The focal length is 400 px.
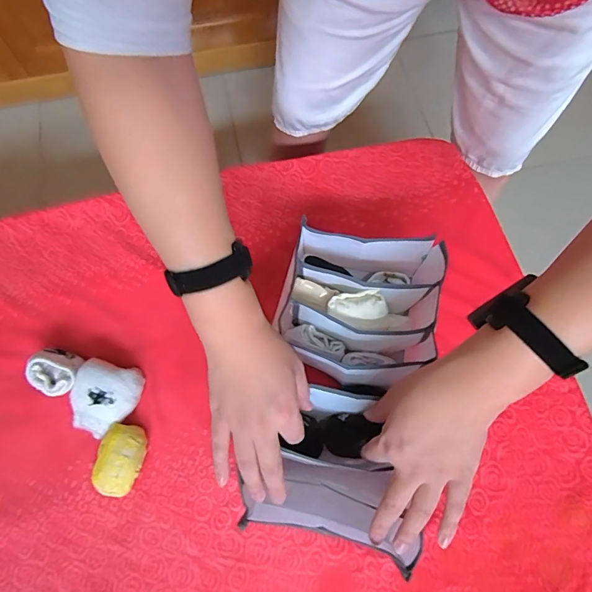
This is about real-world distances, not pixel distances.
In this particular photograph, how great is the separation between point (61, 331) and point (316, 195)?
0.419 metres

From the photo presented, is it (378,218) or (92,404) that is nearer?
(92,404)

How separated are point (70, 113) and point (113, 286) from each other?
1.066 m

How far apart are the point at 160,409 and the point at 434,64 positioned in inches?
53.07

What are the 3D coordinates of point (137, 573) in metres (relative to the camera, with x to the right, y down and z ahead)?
(-0.185, 0.324, 0.464)

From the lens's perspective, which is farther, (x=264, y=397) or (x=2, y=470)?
(x=2, y=470)

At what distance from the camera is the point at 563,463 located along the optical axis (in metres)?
0.491

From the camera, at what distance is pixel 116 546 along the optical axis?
1.560 feet

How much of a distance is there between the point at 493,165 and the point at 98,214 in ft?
2.069

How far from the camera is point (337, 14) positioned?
509 millimetres

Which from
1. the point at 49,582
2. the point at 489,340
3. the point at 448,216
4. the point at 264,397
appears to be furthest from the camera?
the point at 448,216

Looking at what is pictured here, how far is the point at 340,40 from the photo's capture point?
1.789ft

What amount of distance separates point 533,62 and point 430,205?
0.690ft

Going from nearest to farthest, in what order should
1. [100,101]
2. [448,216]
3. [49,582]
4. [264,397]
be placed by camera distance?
[100,101]
[264,397]
[49,582]
[448,216]

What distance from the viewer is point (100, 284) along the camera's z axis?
582 millimetres

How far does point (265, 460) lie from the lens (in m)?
0.373

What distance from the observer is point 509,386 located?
1.035 feet

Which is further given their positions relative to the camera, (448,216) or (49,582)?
(448,216)

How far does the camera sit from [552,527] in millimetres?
467

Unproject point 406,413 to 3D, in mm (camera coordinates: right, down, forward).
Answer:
(96, 103, 347)

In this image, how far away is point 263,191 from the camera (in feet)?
2.036

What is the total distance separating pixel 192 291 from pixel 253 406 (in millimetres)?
117

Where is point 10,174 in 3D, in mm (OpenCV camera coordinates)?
(-879, -376, 1226)
